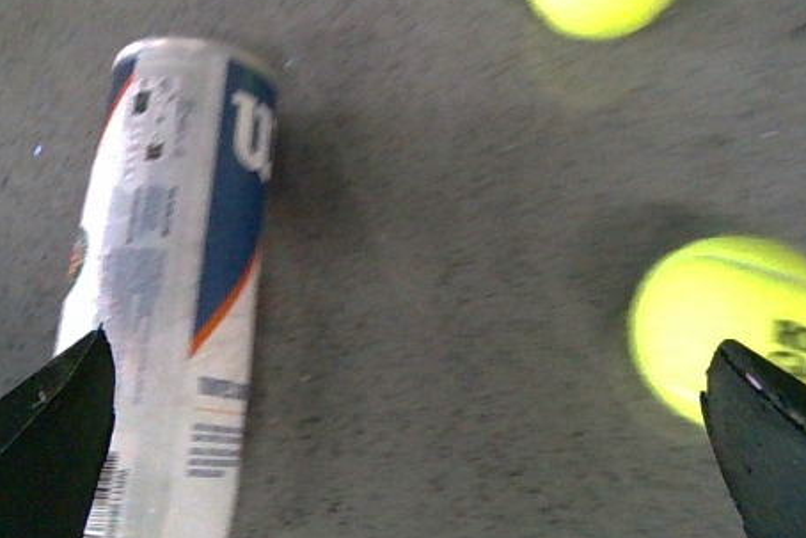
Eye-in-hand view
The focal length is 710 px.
For alignment with the can at <176, 297>, is a left correction of the hand required?
Yes

Approach-axis distance from fingertips to the can at <176, 297>, please. (Unit: mm)
132 mm

